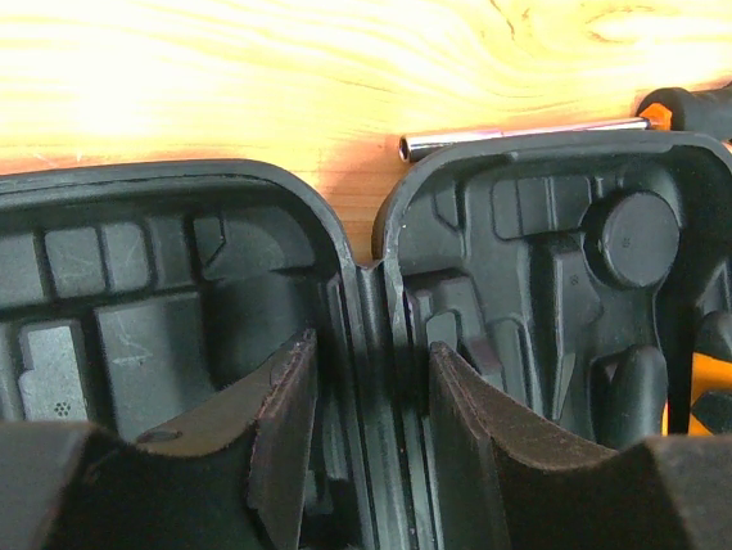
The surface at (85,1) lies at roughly 139 millimetres from the camera.
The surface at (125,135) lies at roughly 144 millimetres from the camera.
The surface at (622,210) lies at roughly 177 millimetres from the camera.
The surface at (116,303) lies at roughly 135 millimetres from the camera.
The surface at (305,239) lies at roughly 144 millimetres from the camera.
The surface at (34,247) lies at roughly 131 millimetres from the camera.
